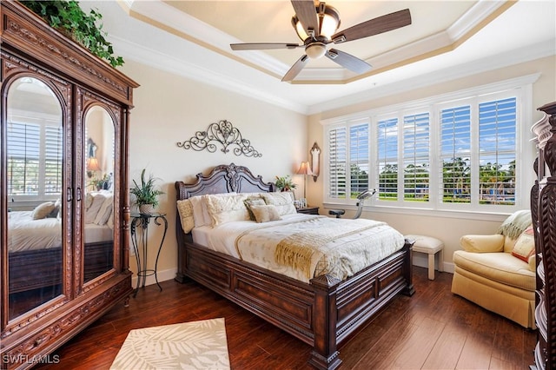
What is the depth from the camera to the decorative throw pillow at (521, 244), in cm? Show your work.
Edge pixels: (532, 226), (517, 257)
True span across the view ≈ 36.0 cm
Span in pixels = sqrt((532 - 517)^2 + (257 - 226)^2) = 34 px
Focal length ≈ 250 px
Depth = focal length * true span / span in pixels = 250 * 36.0 / 34 = 264.7 cm
